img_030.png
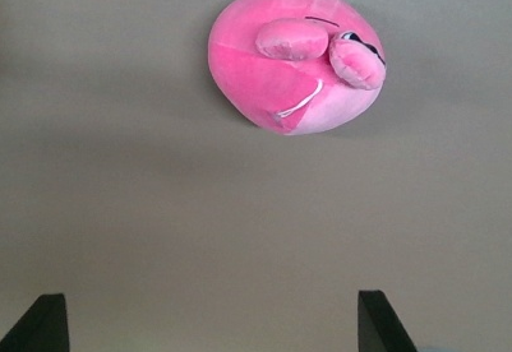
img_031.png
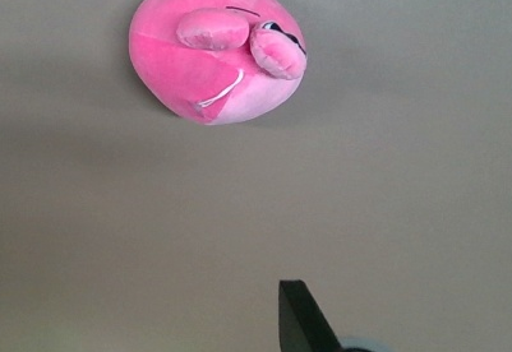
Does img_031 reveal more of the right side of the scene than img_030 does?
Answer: yes
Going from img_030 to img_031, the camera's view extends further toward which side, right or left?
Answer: right
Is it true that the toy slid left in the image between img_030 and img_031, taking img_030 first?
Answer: yes
